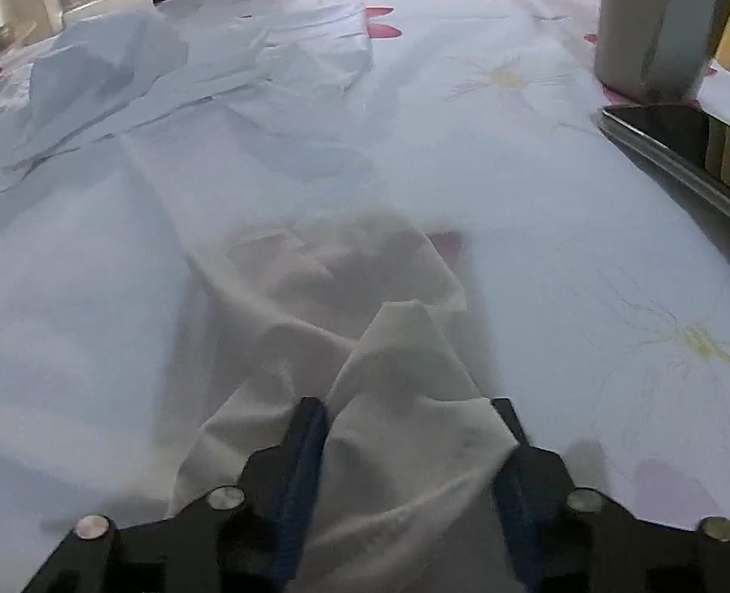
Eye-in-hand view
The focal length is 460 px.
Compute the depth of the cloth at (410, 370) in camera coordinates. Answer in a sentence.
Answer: The cloth at (410, 370) has a depth from the camera of 11.1 centimeters.
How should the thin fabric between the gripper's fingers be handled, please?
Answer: Grip gently and lift slowly.
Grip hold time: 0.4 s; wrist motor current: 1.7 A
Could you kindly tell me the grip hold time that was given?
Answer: The grip hold time given is 0.4 s.
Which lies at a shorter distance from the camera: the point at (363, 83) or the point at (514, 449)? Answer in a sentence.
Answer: In the comparison between the point at (363, 83) and the point at (514, 449), the closer to the camera is the point at (514, 449).
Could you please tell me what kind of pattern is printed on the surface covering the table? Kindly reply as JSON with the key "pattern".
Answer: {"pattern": "floral"}
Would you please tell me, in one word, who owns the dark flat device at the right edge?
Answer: Unknown
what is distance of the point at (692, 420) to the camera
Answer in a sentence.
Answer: In camera coordinates, the point at (692, 420) has a depth of 11.0 centimeters.
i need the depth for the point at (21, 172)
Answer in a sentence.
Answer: The estimated depth of the point at (21, 172) from the camera is 22.6 centimeters.
